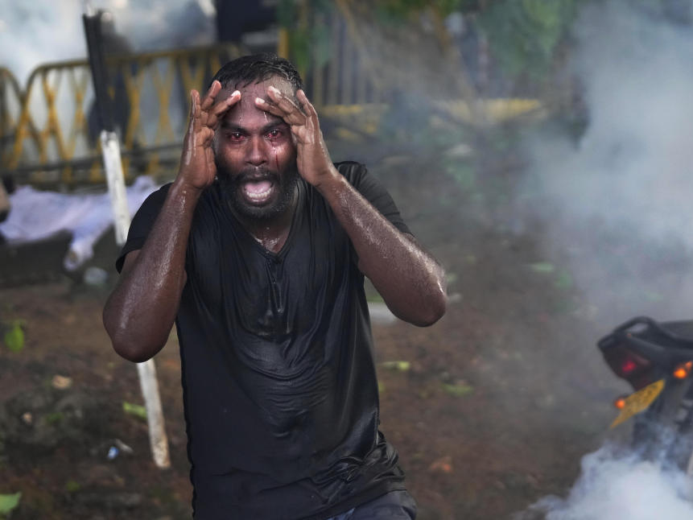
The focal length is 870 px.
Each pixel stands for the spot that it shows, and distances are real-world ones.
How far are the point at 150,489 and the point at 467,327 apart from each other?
274cm

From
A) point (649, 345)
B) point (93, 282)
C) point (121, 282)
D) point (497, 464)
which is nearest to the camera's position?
point (121, 282)

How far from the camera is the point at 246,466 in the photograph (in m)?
2.34

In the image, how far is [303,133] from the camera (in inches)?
90.2

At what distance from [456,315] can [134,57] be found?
4.78 m

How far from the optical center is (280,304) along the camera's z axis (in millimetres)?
2386

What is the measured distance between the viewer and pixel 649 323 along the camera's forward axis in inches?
154

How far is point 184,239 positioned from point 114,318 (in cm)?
28

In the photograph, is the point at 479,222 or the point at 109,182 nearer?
the point at 109,182

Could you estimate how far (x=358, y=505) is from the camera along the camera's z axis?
93.5 inches

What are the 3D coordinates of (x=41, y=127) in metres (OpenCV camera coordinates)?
(-4.76, -2.07, 13.56)

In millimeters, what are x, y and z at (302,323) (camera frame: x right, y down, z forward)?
(-122, 176, 2394)

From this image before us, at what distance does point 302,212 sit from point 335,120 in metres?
7.13

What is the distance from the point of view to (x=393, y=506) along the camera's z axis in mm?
2386

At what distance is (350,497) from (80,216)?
18.9ft

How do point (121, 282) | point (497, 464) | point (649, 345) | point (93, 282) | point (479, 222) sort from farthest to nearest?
1. point (479, 222)
2. point (93, 282)
3. point (497, 464)
4. point (649, 345)
5. point (121, 282)

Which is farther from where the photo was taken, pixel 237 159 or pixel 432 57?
pixel 432 57

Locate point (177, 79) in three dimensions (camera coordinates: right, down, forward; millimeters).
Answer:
(-2324, -2485, 11955)

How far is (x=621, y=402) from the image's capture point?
3.78m

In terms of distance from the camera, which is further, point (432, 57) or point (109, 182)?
point (432, 57)

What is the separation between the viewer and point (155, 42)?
45.3 feet

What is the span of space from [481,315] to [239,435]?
4357 mm

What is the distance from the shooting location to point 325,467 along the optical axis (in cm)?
236
